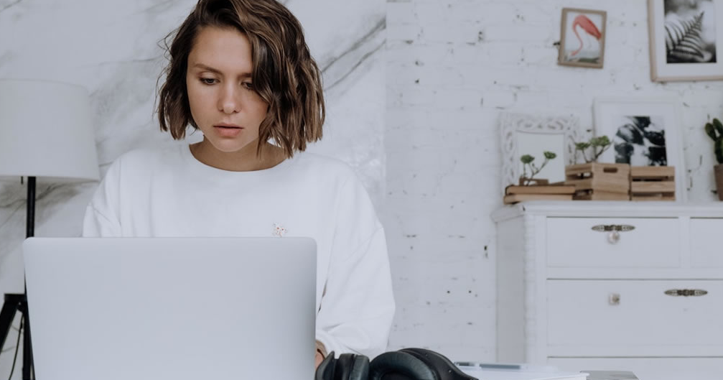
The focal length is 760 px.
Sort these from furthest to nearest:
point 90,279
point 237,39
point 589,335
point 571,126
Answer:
point 571,126 → point 589,335 → point 237,39 → point 90,279

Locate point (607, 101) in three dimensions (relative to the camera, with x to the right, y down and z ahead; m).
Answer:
(0.98, -0.35, 3.03)

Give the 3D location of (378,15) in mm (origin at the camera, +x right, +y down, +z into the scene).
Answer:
(57, -604, 2634)

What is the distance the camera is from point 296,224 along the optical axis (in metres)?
1.57

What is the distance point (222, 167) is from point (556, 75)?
186 cm

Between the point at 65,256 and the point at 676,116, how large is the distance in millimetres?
2709

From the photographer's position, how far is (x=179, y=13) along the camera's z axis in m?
2.62

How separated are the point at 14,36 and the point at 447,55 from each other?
1.59 m

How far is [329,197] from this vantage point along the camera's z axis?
1.59 m

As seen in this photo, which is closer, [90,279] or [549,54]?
[90,279]

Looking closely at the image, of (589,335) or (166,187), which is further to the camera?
(589,335)

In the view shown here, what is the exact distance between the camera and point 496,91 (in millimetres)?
3026

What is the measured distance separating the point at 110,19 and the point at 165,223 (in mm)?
1333

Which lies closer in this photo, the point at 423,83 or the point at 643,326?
the point at 643,326

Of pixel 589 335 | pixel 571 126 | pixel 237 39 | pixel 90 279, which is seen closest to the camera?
pixel 90 279

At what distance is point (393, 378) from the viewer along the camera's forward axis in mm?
817

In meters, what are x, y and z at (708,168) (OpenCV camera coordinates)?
(1.39, -0.09, 3.05)

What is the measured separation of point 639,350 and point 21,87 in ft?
6.79

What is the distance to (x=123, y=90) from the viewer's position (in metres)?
2.61

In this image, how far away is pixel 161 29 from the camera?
262 centimetres

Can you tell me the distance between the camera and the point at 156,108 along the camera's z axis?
8.29ft

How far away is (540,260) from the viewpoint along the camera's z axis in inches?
95.8

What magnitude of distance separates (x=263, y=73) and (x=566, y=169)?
160 cm
